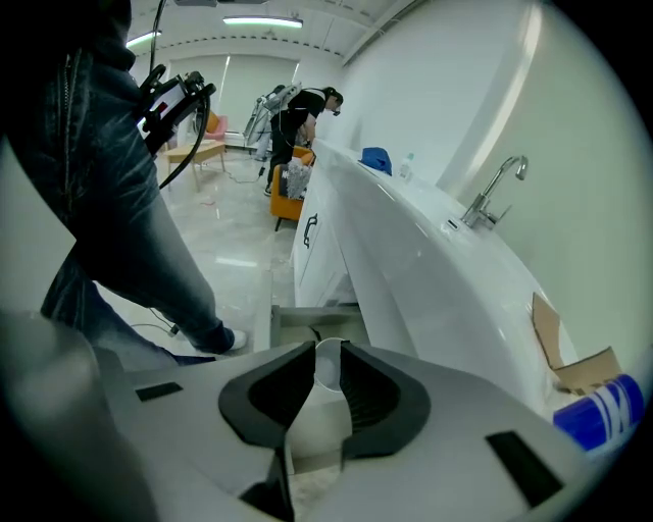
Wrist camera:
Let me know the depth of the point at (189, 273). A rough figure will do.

Estimated at 23cm.

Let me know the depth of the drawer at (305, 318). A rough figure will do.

Estimated at 27cm.

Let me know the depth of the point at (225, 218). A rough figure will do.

Estimated at 117cm.

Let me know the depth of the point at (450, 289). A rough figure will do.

Estimated at 6cm.

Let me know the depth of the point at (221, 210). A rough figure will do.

Estimated at 122cm.

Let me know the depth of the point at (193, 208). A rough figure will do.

Estimated at 112cm.

